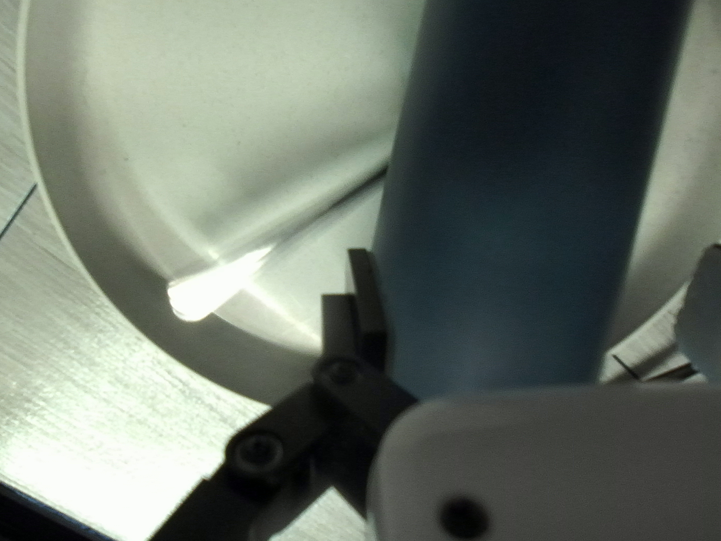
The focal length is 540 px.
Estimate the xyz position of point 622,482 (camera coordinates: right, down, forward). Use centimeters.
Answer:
(3.4, 2.8, 7.4)

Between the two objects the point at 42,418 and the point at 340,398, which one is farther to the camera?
the point at 42,418

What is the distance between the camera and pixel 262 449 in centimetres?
9.6

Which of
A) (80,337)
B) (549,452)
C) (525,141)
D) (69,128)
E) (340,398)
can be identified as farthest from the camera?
(80,337)

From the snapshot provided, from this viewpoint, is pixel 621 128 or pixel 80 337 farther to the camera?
pixel 80 337

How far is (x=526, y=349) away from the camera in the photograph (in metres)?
0.154

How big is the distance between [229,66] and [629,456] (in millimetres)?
166

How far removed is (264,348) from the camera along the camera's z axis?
245mm

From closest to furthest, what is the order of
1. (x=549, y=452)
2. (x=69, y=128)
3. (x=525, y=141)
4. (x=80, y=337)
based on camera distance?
1. (x=549, y=452)
2. (x=525, y=141)
3. (x=69, y=128)
4. (x=80, y=337)

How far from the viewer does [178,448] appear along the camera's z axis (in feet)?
0.927

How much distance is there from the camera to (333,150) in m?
0.202

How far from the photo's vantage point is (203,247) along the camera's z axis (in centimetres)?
22.0

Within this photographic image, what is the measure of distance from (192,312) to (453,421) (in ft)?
0.535

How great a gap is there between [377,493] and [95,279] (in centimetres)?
17.0

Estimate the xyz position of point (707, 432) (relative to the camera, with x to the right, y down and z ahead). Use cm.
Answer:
(4.9, 2.3, 8.2)

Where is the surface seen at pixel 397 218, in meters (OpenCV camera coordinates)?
(0.011, -0.016, 0.166)

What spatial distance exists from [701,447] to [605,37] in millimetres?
103

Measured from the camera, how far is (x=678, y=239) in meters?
0.213

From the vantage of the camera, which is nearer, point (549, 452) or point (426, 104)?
point (549, 452)

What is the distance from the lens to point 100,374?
0.255 metres

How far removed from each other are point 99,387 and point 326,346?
0.187 m

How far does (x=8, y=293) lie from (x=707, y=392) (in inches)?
9.98

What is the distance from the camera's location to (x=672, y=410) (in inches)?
3.35
